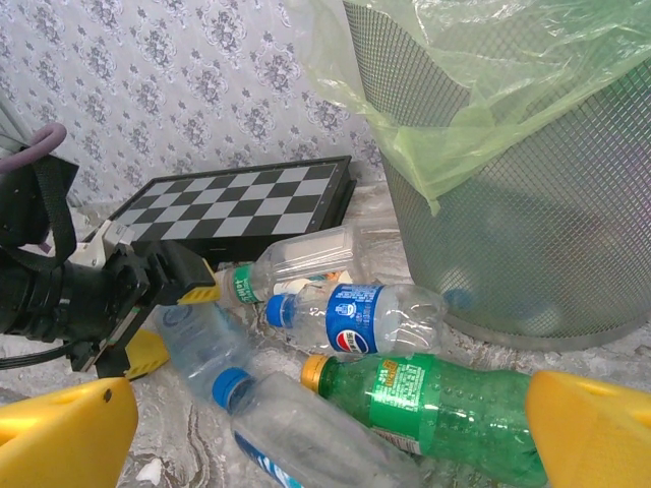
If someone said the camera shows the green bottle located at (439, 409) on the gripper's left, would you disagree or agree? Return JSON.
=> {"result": "disagree"}
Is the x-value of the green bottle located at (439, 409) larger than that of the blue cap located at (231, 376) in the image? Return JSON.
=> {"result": "yes"}
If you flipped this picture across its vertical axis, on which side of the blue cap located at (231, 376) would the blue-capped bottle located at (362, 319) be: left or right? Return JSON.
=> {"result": "left"}
